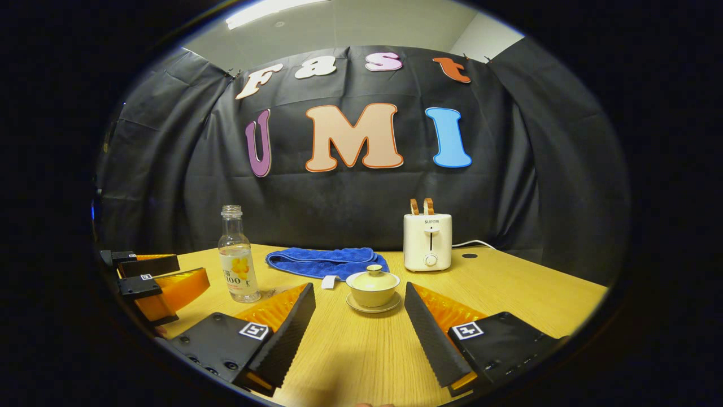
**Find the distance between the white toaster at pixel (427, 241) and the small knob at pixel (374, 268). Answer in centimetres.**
22

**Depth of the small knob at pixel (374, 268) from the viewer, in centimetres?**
28

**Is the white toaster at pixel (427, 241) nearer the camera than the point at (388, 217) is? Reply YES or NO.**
YES.

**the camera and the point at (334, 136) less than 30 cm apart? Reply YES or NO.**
NO.

